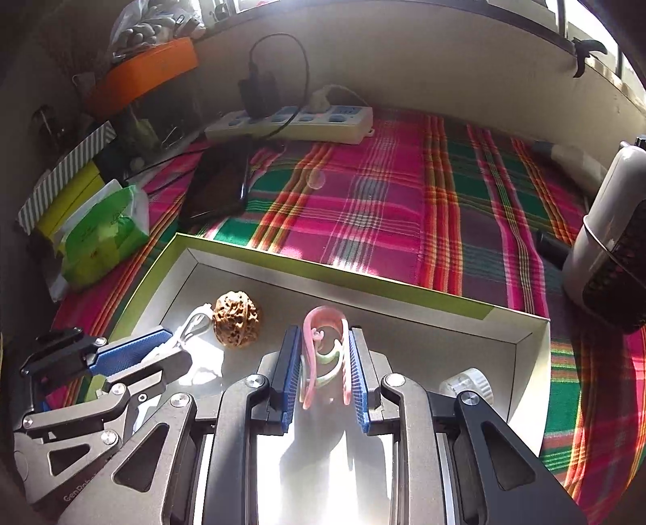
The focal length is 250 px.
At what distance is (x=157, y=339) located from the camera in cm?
12.1

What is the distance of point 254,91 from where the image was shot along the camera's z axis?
0.857ft

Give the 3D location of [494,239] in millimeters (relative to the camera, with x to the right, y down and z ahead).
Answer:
(136, -25, 160)

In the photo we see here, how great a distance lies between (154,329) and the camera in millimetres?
123

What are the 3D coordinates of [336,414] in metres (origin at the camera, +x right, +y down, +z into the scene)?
(0.008, 0.074, 0.112)

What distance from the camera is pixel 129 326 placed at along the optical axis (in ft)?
0.422

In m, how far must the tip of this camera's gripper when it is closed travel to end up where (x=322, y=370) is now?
0.017

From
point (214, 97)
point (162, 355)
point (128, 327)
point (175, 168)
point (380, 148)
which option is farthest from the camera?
point (214, 97)

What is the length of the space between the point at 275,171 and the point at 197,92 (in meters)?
0.363

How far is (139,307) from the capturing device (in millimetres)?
136

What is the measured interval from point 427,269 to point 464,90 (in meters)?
0.322

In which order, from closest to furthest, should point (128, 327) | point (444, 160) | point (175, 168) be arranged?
point (128, 327)
point (444, 160)
point (175, 168)

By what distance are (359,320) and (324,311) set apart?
0.029 meters

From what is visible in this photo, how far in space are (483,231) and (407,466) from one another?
0.182m

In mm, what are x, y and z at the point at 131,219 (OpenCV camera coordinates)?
(-189, -51, 189)

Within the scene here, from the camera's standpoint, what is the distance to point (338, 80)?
1.036 feet

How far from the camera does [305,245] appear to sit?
178 millimetres

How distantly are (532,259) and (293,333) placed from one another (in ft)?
0.603

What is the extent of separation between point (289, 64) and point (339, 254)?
1.217 feet

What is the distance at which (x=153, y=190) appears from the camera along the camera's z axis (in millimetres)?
284

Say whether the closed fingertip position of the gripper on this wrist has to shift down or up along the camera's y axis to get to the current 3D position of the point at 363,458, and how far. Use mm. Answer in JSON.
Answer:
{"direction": "down", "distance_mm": 57}

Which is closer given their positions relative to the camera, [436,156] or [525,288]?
[525,288]

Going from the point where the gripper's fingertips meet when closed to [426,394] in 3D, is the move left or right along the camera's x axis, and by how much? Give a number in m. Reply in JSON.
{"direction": "right", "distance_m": 0.033}

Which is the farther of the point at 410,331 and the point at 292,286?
the point at 292,286

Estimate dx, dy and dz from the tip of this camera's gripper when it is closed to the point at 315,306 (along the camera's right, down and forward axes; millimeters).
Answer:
(-4, -15, 19)

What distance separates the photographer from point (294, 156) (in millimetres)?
258
